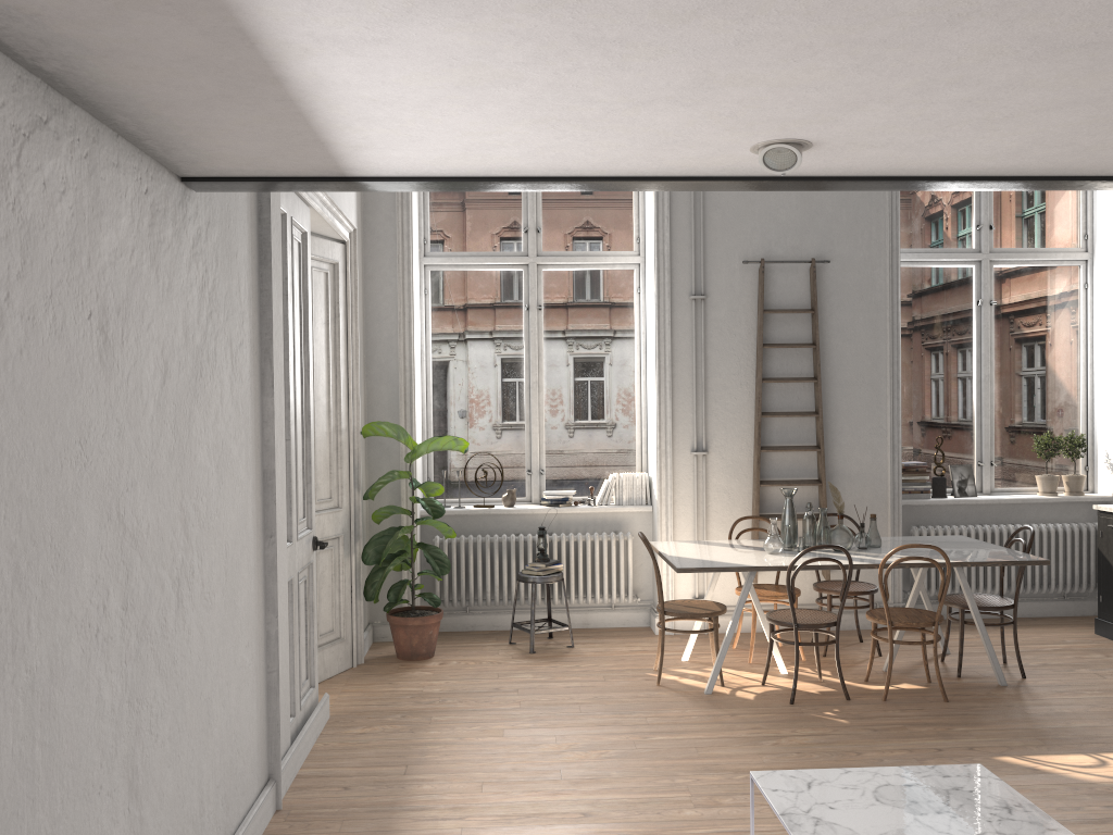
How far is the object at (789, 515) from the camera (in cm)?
626.7
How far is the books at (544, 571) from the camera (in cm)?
695.8
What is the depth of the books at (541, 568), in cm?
696.1
